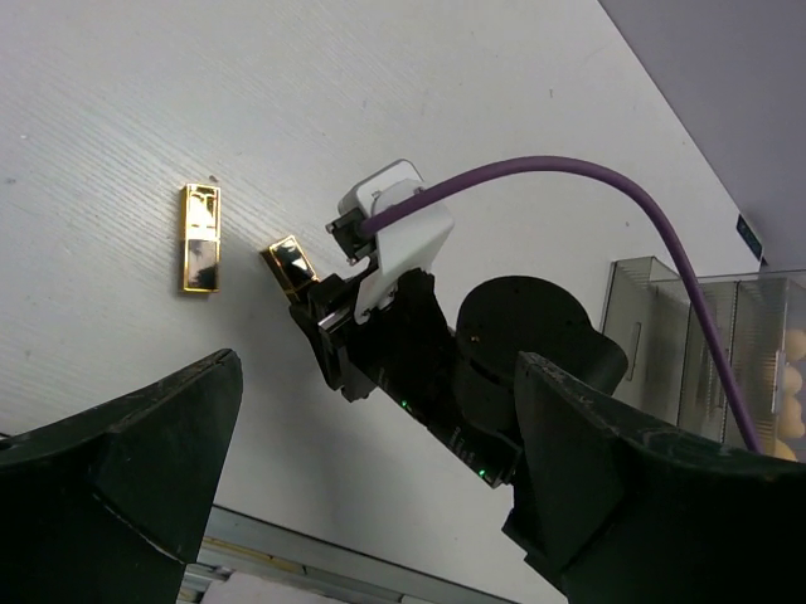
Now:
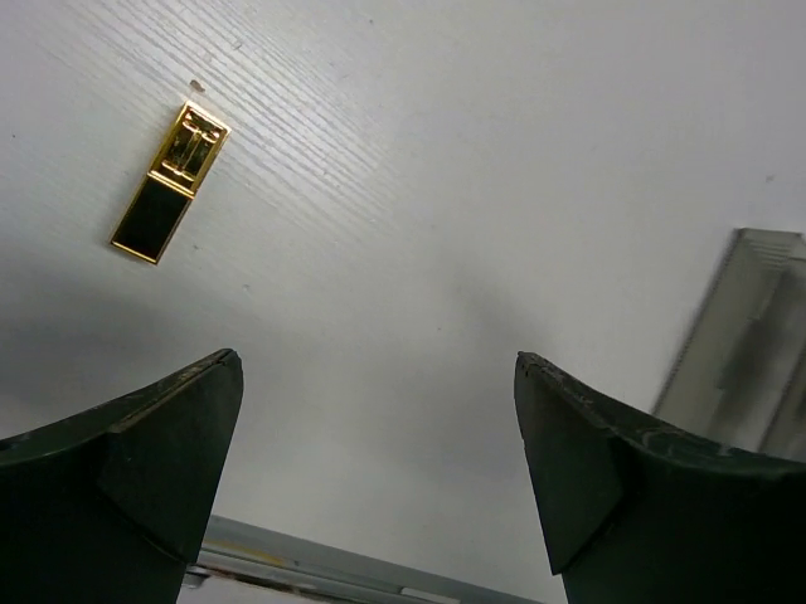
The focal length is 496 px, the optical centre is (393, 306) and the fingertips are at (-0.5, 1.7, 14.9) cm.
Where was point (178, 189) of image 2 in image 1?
[208, 238]
